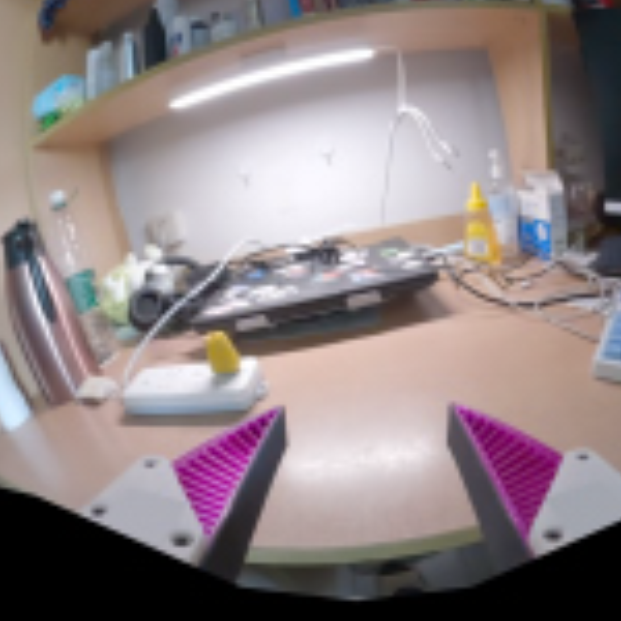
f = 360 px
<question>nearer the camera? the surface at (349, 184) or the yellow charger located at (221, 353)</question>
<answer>The yellow charger located at (221, 353)</answer>
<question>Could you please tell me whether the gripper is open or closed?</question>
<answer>The gripper is open.</answer>
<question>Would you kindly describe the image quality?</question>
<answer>Somewhat blurry and low-resolution</answer>
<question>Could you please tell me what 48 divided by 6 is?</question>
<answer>It is 8</answer>
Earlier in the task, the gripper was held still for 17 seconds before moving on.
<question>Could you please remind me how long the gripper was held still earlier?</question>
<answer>It was held still for 17 seconds.</answer>
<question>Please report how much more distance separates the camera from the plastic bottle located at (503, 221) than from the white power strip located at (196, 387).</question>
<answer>7.8 inches</answer>
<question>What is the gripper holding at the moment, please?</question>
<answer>Nothing, it is empty</answer>
